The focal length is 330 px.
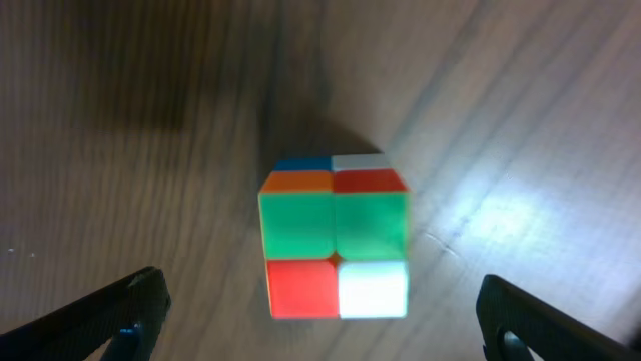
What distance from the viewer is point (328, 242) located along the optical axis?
0.109m

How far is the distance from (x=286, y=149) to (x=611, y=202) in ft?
0.514

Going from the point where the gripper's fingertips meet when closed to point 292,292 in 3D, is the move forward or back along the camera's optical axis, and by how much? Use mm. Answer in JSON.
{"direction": "forward", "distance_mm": 21}

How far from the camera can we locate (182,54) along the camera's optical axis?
0.141 meters

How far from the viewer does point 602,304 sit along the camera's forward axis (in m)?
0.171

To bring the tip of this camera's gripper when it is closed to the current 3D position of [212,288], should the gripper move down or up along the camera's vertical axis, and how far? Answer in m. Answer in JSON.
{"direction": "down", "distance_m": 0.025}

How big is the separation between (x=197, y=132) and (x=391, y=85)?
0.091m

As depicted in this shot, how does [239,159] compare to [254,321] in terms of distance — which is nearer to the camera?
[239,159]

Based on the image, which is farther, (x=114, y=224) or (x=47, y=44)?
(x=114, y=224)

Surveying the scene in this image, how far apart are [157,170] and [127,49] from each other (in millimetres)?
56

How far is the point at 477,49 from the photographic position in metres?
0.136

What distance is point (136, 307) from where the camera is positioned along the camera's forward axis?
0.083m

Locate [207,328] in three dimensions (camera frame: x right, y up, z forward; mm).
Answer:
(-63, -86, 187)

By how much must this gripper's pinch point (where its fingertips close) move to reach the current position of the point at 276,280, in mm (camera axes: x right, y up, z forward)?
(-14, -1, 19)

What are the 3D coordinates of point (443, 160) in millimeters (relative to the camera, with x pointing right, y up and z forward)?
(58, 8, 151)

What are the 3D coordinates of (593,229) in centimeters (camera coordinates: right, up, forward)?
(13.6, -2.5, 15.8)

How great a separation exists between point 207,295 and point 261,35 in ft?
0.451

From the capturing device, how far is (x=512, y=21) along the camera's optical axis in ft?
0.435

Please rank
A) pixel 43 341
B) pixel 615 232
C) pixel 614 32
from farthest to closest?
pixel 615 232 → pixel 614 32 → pixel 43 341

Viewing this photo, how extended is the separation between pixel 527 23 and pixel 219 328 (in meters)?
0.214

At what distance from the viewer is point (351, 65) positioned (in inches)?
5.51

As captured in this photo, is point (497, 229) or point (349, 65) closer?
point (349, 65)

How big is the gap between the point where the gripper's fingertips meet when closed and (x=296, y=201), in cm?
3.1

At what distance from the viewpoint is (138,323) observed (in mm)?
84

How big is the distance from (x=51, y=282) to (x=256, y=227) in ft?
0.408

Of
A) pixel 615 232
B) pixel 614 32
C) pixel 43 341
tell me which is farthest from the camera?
pixel 615 232

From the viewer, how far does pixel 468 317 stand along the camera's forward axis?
0.580 ft
